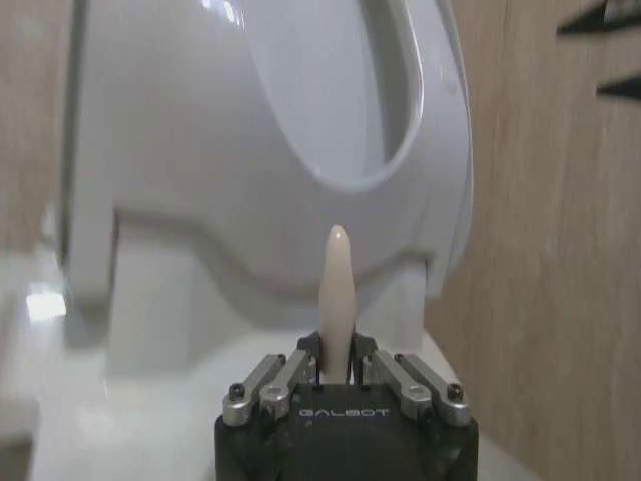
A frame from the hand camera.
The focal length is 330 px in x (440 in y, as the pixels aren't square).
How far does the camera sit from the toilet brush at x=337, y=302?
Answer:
0.181 m
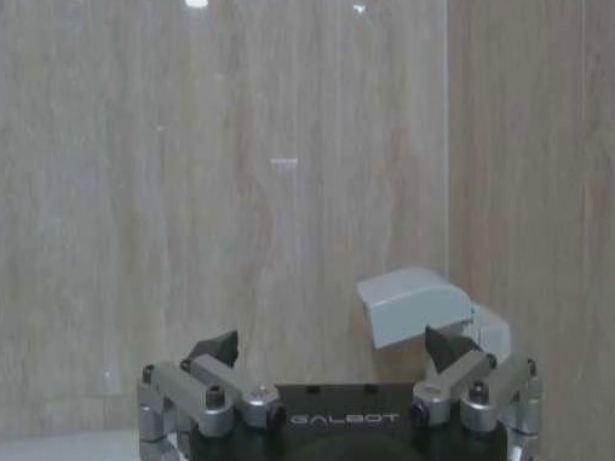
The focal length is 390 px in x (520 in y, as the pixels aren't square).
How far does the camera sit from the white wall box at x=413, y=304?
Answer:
0.381 m
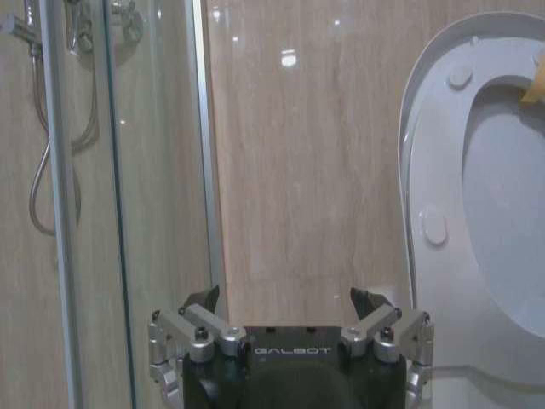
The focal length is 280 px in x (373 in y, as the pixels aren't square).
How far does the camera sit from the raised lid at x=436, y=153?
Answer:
0.435 m
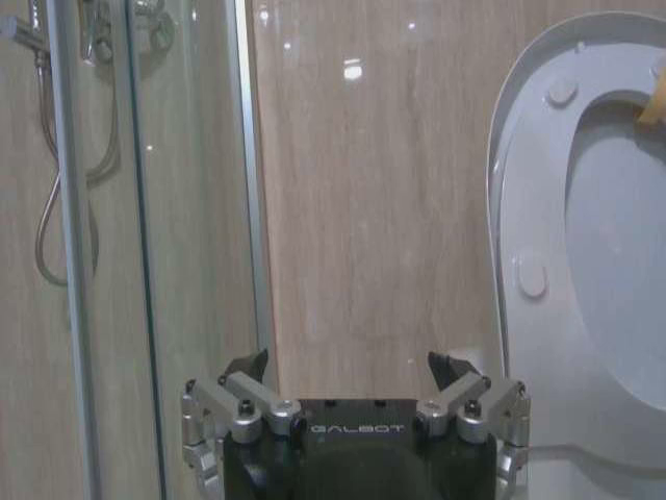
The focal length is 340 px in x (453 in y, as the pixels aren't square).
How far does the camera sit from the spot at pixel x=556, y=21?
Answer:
0.694 m
